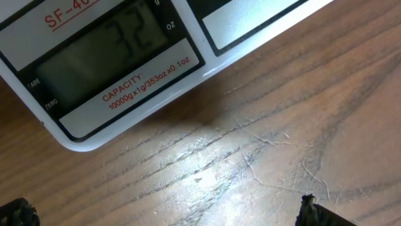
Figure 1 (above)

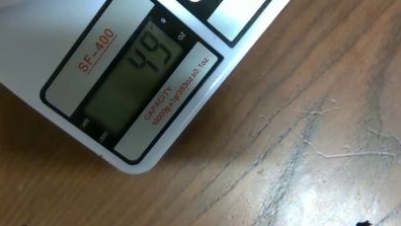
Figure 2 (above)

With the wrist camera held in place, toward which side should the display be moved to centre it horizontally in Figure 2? right
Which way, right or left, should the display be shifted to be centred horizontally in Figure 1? right
